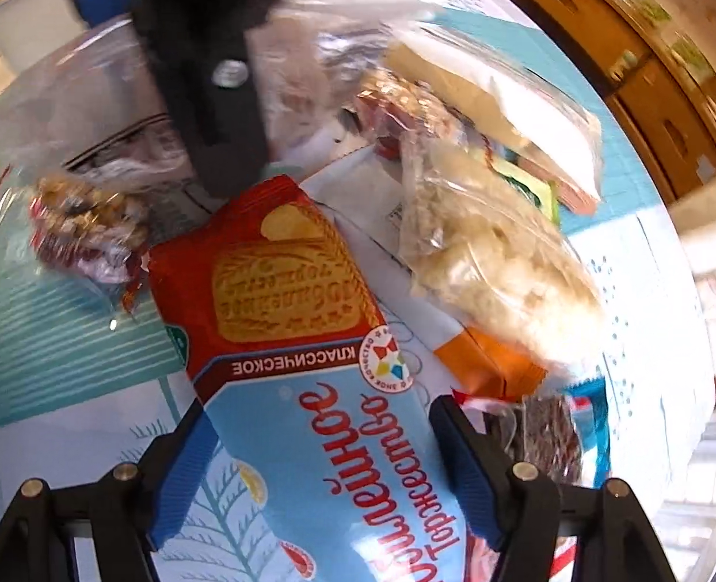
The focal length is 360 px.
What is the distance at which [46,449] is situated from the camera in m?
0.094

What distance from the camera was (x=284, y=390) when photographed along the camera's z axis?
0.091 metres

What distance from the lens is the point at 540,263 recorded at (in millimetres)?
111

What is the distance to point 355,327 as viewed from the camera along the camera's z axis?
0.100m

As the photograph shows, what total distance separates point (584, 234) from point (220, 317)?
219 millimetres

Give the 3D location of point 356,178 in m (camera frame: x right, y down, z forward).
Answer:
(0.000, -0.048, 0.146)

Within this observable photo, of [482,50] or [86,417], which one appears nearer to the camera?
[86,417]

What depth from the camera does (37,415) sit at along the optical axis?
3.82 inches

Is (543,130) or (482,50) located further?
(482,50)

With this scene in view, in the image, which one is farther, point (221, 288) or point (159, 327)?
point (159, 327)

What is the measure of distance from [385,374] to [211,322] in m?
0.052

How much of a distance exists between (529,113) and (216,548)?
0.744 feet

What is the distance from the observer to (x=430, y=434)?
96 millimetres

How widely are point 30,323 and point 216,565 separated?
135 millimetres

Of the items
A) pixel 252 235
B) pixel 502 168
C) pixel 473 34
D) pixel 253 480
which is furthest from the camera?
pixel 473 34

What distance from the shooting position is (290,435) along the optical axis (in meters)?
0.088

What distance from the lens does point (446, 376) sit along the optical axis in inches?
5.43

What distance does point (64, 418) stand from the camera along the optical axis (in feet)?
0.333

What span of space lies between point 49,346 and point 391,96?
0.624 ft

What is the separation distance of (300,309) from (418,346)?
0.059m

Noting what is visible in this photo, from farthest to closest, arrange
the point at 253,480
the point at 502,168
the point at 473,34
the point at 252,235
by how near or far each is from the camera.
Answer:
the point at 473,34, the point at 502,168, the point at 252,235, the point at 253,480

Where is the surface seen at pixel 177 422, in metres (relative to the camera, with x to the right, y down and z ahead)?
(-0.069, 0.050, 0.116)

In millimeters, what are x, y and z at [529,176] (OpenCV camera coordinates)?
(96, -63, 171)
